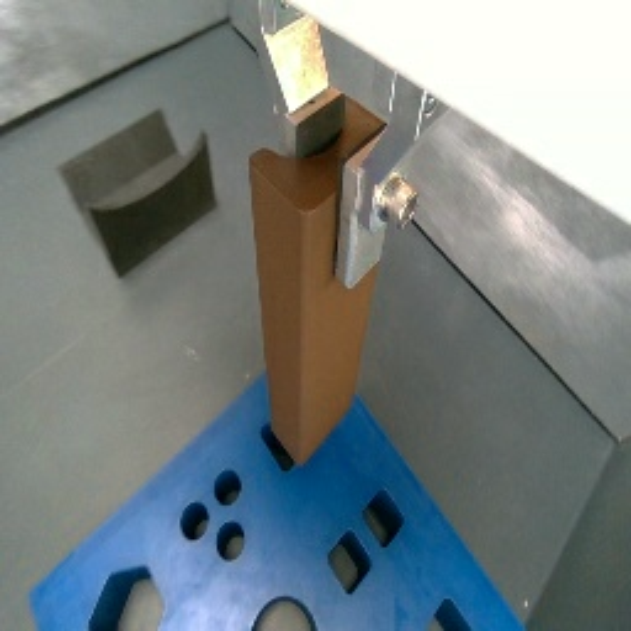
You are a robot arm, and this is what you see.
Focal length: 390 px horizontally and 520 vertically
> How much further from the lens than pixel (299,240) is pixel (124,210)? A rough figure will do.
Relative to pixel (299,240), pixel (124,210) is further back by 218 mm.
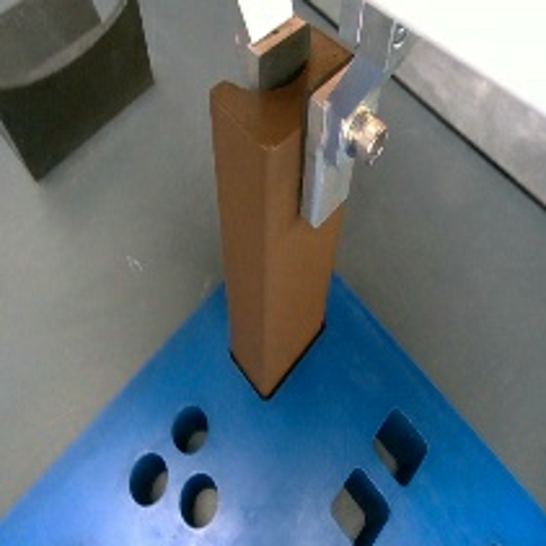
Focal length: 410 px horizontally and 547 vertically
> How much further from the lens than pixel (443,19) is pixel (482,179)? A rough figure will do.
Relative to pixel (443,19), pixel (482,179) is further back by 273 mm.
